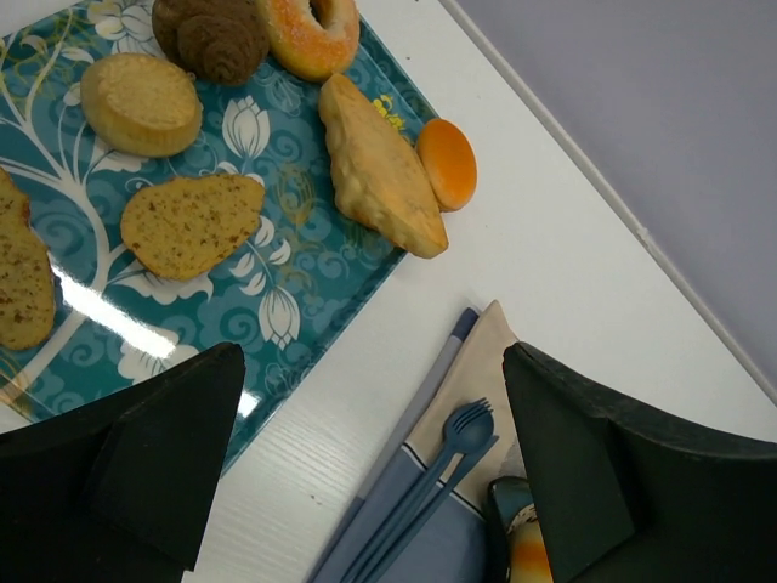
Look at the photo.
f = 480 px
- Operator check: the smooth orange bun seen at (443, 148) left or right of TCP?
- To center on the smooth orange bun seen at (443, 148), the arm must translate right.
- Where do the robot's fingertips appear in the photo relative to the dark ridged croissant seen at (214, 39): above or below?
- The robot's fingertips appear below the dark ridged croissant seen at (214, 39) in the photo.
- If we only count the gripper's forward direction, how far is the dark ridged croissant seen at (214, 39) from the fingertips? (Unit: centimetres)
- In the gripper's forward direction, the gap from the tips to the dark ridged croissant seen at (214, 39) measures 21.5 centimetres.
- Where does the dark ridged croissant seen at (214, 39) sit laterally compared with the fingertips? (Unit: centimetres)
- The lateral offset of the dark ridged croissant seen at (214, 39) from the gripper fingertips is 9.9 centimetres to the left.
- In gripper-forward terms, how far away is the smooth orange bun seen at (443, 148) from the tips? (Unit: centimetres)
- Only counting the approach direction, the smooth orange bun seen at (443, 148) is forward of the fingertip plane by 25.9 centimetres.
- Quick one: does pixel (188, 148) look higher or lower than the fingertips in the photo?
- In the photo, pixel (188, 148) appears higher than the fingertips.
